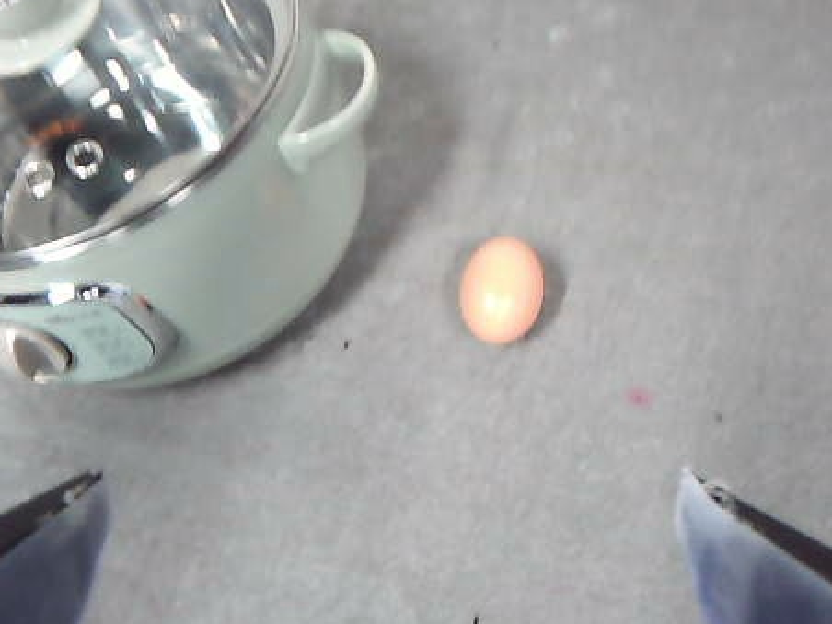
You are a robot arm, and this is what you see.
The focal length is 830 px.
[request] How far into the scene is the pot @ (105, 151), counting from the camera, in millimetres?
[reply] Its depth is about 488 millimetres.
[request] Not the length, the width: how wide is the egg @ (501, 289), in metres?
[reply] Maybe 0.041 metres.
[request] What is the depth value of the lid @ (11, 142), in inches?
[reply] I'd say 17.9 inches.
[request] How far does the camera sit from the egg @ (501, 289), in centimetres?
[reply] Its depth is about 41.1 centimetres.
